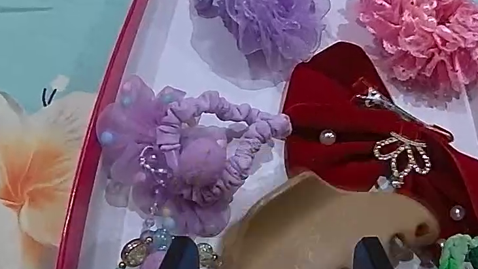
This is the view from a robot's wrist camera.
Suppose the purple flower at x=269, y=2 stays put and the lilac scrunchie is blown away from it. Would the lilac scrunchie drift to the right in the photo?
No
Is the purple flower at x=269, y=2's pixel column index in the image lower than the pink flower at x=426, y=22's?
Yes
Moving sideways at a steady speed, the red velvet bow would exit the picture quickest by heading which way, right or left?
Right
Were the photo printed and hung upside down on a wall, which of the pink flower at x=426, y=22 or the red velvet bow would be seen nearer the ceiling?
The red velvet bow
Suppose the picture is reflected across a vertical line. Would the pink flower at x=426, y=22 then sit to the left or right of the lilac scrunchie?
Left
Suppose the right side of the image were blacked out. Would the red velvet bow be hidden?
Yes
